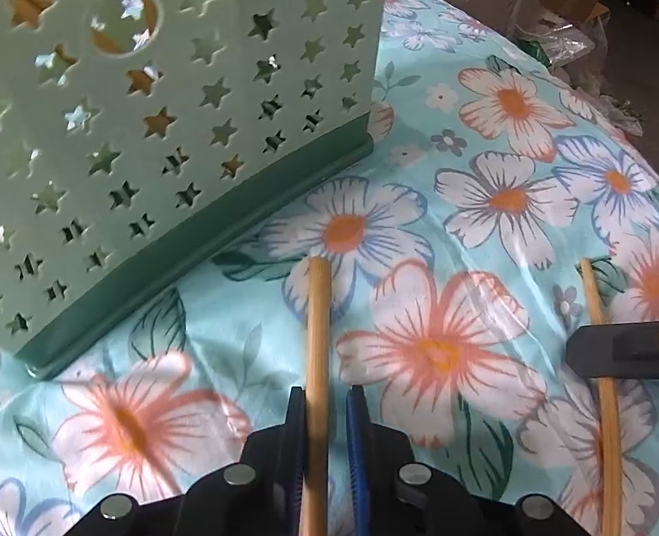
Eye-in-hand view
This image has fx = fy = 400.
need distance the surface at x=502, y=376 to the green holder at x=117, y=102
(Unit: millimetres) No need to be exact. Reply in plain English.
About 142 millimeters apart.

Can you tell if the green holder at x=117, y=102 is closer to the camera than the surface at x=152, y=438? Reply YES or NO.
YES

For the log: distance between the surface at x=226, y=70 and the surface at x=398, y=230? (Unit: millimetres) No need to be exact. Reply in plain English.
The distance is about 86 millimeters.

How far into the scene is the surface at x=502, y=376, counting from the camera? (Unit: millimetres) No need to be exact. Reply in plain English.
123 millimeters, roughly.

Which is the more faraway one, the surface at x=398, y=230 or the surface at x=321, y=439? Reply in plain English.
The farther one is the surface at x=398, y=230.

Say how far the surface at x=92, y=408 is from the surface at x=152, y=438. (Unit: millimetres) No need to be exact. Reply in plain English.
My estimate is 24 millimeters.

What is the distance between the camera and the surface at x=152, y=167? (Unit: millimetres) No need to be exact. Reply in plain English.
That's 110 millimeters.

